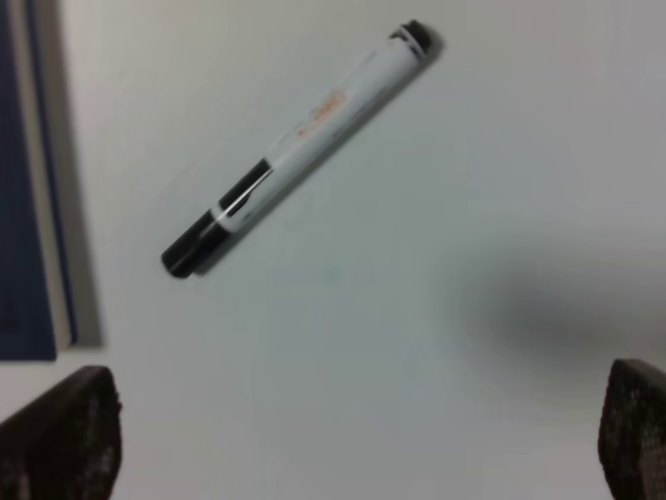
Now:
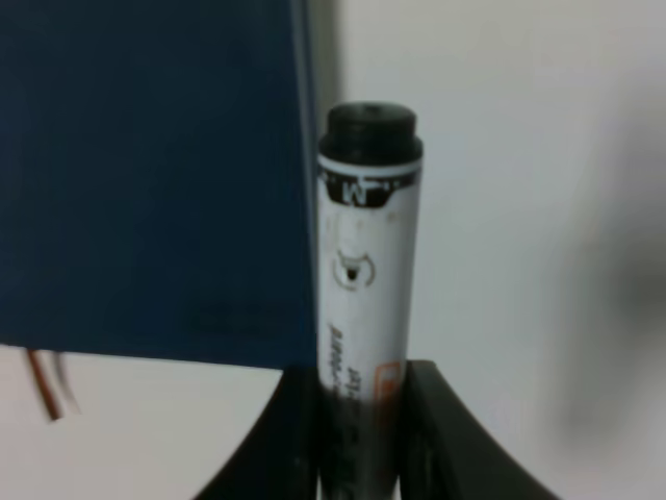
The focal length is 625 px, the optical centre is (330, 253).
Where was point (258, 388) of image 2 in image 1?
[13, 394]
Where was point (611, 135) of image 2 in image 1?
[279, 132]
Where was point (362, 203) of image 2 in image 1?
moved
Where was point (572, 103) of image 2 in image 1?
[246, 107]
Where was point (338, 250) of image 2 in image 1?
moved
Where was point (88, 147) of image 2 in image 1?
out of view
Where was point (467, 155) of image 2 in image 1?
[170, 154]
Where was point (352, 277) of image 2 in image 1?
moved
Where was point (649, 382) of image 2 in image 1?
[352, 346]
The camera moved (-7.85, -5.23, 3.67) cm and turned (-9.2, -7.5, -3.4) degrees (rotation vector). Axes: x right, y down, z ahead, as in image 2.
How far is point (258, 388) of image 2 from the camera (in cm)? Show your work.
Match in image 1: (13, 394)
Lens distortion: small
With the camera's turn undone = (13, 394) rotated by (9.2, 7.5, 3.4) degrees = (111, 271)
Shift in x = 111 - 258 = -147 px
Pixels from centre = 111 - 330 = -219 px
Depth = (focal length * move right - pixels from centre * move ahead) / shift = (625 * (-7.85) - (-219) * 3.67) / (-147) = (-4906.25 - (-803.73)) / (-147) = -4102.52 / (-147) = 27.9 cm
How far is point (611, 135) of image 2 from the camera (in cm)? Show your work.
Match in image 1: (279, 132)
Lens distortion: small
With the camera's turn undone = (279, 132) rotated by (9.2, 7.5, 3.4) degrees = (371, 23)
Shift in x = 371 - 611 = -240 px
Pixels from centre = 371 - 330 = 41 px
Depth = (focal length * move right - pixels from centre * move ahead) / shift = (625 * (-7.85) - 41 * 3.67) / (-240) = (-4906.25 - 150.47) / (-240) = -5056.72 / (-240) = 21.1 cm
